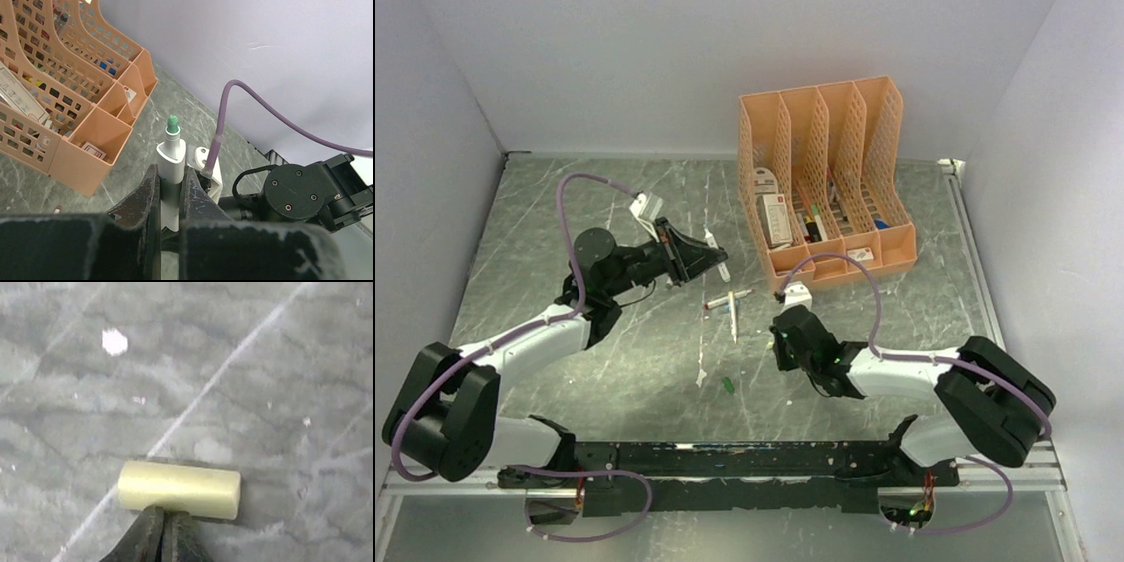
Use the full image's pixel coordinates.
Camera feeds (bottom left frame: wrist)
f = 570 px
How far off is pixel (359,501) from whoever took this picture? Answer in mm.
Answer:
That's 146 mm.
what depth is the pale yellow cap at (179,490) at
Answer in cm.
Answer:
That's 14.4 cm.
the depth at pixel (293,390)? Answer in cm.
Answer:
Roughly 14.8 cm.
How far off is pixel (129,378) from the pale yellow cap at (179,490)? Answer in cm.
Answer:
roughly 3.4 cm
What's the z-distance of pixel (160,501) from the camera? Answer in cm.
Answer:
Pixel (160,501) sits about 14.6 cm away.
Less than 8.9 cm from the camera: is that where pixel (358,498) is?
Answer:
no
